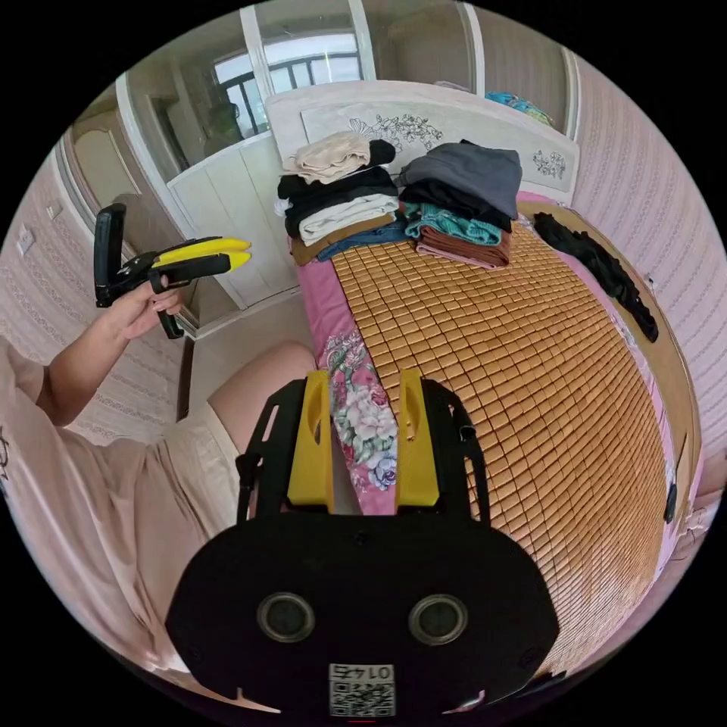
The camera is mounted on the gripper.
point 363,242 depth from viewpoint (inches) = 18.3
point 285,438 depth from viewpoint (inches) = 3.0
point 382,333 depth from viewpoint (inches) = 14.3
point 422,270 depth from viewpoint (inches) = 16.6
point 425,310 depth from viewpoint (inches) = 14.7
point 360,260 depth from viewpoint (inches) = 17.9
